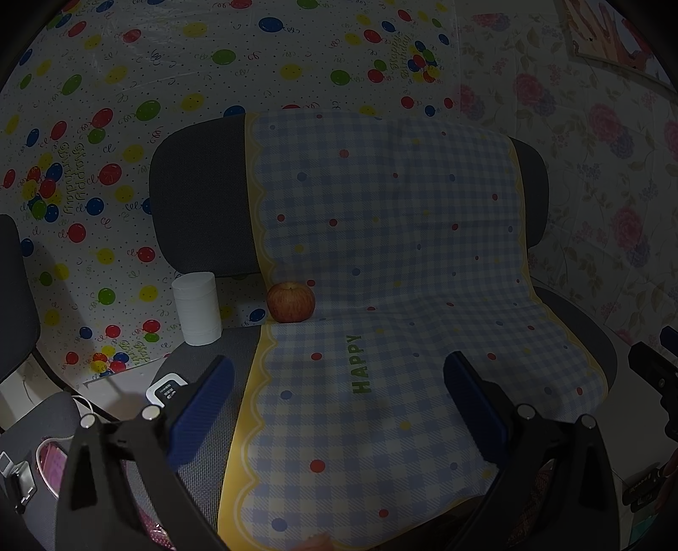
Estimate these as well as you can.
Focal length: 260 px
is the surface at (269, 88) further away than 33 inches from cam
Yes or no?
no
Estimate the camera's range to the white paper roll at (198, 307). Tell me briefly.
Looks like 14.2 inches.
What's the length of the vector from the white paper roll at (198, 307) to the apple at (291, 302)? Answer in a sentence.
The distance is about 6.0 inches.
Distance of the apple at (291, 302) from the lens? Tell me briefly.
Close to 16.5 inches.
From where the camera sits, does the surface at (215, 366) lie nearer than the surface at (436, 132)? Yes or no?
yes
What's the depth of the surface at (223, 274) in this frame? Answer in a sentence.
Its depth is about 16.7 inches.
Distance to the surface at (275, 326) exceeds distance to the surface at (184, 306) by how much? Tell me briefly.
2.8 inches farther.
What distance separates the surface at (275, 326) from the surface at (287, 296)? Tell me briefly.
About 2.2 inches, straight-line.
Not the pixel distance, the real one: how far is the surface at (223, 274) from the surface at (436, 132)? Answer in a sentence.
It's about 19.1 inches.
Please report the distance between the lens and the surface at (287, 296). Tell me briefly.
Roughly 16.5 inches.
